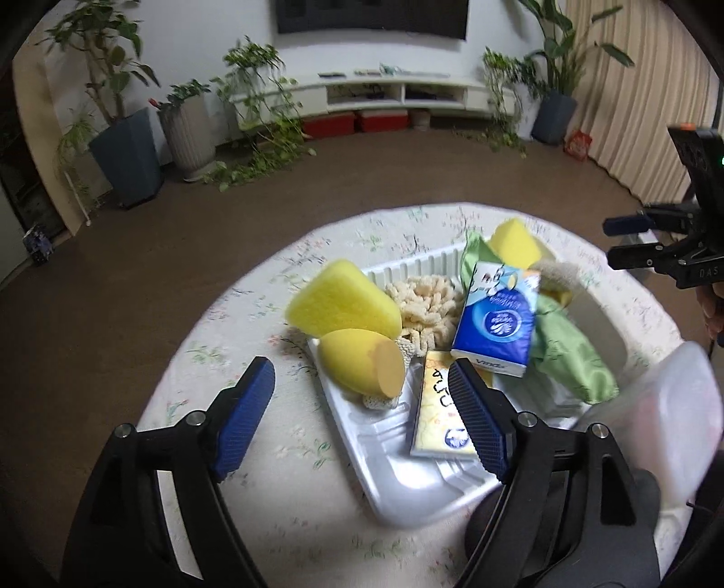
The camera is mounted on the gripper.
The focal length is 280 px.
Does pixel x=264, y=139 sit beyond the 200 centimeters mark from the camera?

nope

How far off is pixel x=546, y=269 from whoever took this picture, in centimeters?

That's 21.2 centimeters.

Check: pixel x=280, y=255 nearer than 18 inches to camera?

yep

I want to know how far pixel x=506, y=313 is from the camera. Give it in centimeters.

17.1 centimeters from the camera.

